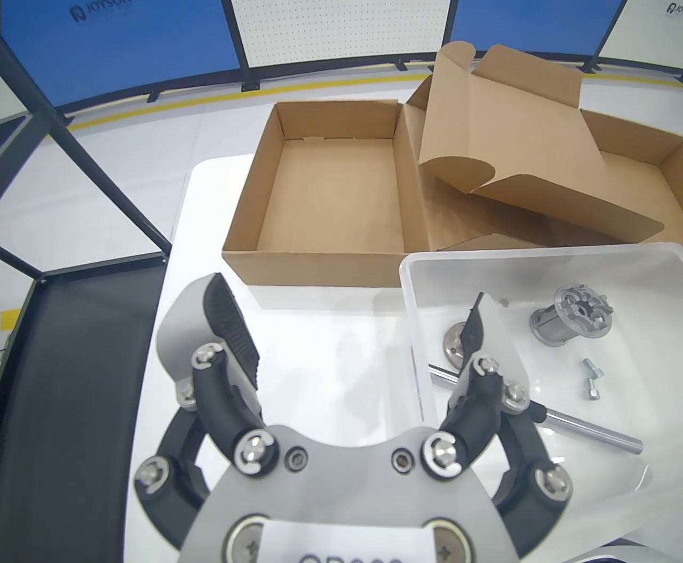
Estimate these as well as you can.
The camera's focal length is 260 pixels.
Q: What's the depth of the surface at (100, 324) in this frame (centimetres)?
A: 53.2 cm
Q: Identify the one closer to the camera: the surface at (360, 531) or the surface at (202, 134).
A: the surface at (360, 531)
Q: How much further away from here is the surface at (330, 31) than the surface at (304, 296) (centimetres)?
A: 122.0 cm
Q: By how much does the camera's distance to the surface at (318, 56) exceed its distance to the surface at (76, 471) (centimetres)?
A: 128.1 cm
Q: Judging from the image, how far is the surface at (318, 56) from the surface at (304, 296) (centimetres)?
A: 206.5 cm
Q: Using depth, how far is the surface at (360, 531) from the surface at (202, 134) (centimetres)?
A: 200.4 cm
